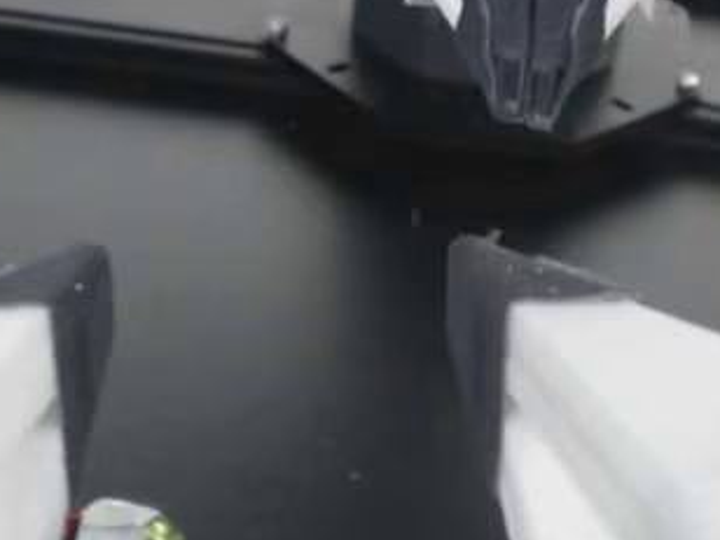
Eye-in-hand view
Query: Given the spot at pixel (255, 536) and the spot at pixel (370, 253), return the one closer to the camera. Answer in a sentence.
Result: The spot at pixel (255, 536) is nearer.
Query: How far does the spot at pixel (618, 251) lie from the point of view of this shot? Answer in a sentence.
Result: That's 23.4 inches.
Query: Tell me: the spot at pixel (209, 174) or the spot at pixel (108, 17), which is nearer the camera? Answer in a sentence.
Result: Pretty sure it's the spot at pixel (209, 174).
